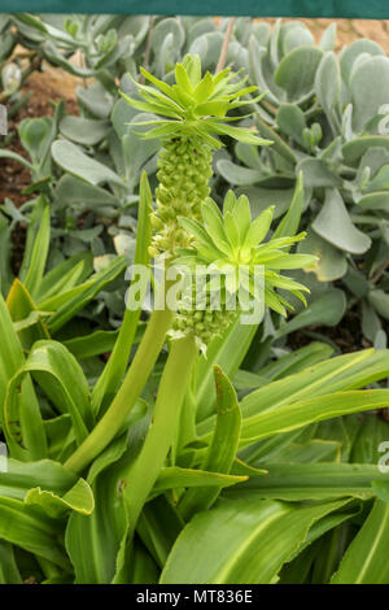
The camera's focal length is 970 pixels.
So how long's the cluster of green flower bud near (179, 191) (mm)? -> Approx. 124mm
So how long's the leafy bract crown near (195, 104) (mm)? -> Approx. 153mm
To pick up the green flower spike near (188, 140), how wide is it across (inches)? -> Approx. 6.1in
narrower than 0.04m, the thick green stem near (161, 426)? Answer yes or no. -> Yes
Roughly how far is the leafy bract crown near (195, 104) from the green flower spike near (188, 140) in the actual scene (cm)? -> Approx. 4.5cm
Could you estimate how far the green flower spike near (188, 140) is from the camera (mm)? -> Approx. 969mm
